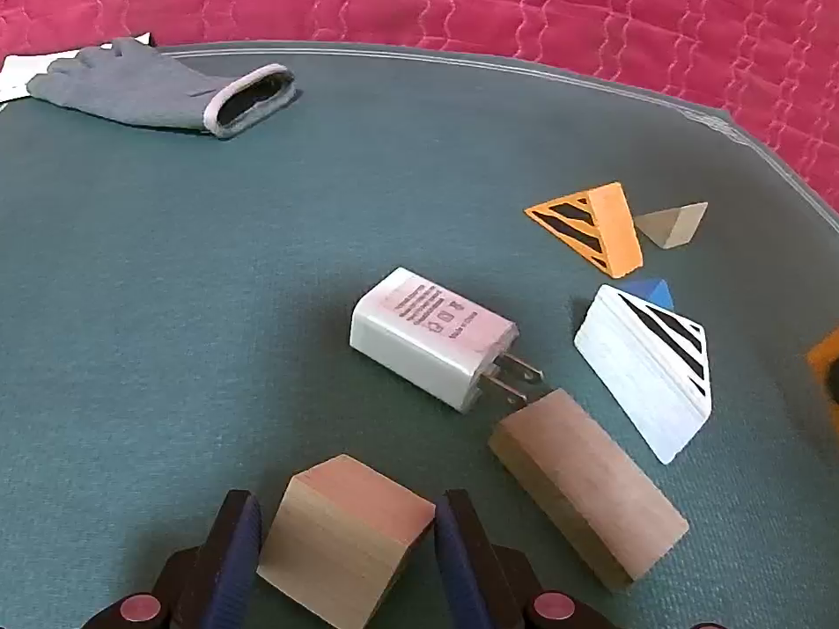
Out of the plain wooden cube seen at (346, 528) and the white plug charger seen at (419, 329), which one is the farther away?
white plug charger
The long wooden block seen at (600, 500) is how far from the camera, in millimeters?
130
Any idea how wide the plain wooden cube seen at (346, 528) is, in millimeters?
29
